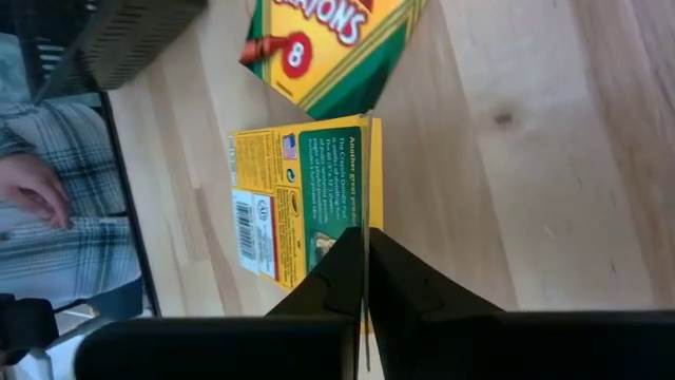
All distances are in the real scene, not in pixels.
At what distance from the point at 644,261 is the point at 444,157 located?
0.060m

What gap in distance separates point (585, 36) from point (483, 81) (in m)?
0.027

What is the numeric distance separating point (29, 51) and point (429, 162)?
28.1 centimetres

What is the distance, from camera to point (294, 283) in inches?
5.55

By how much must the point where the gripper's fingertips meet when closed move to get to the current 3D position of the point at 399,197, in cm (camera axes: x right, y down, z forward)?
(1.3, -1.6, 2.1)

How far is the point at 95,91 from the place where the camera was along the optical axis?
0.247 m

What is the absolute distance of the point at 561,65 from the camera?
0.307 ft

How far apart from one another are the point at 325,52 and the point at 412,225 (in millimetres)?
73

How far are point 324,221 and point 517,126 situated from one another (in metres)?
0.069

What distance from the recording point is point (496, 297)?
0.114m

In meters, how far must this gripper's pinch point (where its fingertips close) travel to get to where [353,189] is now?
0.020

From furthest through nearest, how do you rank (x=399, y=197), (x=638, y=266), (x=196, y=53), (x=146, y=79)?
(x=146, y=79)
(x=196, y=53)
(x=399, y=197)
(x=638, y=266)

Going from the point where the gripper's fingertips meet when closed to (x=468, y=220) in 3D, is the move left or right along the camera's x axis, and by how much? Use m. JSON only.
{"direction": "right", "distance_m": 0.034}

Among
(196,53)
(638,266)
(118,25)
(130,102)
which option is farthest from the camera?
(130,102)

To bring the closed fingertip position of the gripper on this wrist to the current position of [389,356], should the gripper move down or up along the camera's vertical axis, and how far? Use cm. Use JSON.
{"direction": "down", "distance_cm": 2.2}

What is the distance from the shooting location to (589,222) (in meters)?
0.095

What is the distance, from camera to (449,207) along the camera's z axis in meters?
0.119

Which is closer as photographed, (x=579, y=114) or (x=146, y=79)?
(x=579, y=114)

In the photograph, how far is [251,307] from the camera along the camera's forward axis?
0.203 meters

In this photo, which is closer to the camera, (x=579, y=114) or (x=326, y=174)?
(x=579, y=114)

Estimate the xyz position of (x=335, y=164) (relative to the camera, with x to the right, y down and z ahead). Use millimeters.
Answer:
(0, -9, 115)

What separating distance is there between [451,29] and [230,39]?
0.118 m

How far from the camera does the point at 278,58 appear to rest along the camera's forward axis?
0.145 metres

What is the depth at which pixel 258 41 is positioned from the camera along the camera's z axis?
0.498 ft

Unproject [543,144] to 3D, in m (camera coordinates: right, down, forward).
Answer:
(0.060, -0.013, 0.099)

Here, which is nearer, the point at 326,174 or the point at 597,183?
the point at 597,183

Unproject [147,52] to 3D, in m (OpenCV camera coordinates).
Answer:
(-0.118, -0.086, 0.213)
